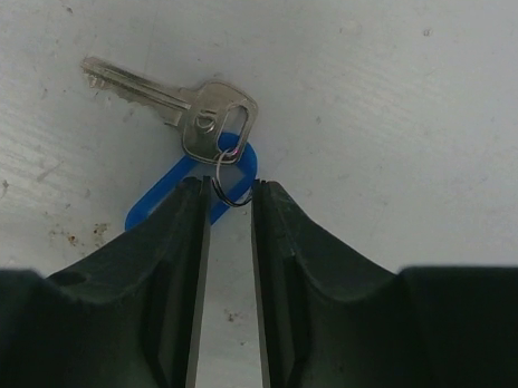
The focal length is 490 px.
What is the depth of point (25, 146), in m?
0.137
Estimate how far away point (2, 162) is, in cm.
13.6
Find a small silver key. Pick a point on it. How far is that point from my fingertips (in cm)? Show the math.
Where the fingertips would meet: at (228, 184), depth ≈ 14.9 cm
Small silver key: at (194, 109), depth ≈ 14.6 cm
Forward = object depth − fingertip depth = 14.6 − 14.9 = -0.3 cm
Right of the fingertips ≈ -1.0 cm
Down from the fingertips ≈ -2.3 cm
Total distance = √(forward² + right² + down²) = √((-0.3)² + (-1.0)² + (-2.3)²) = 2.5 cm
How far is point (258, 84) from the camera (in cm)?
14.9
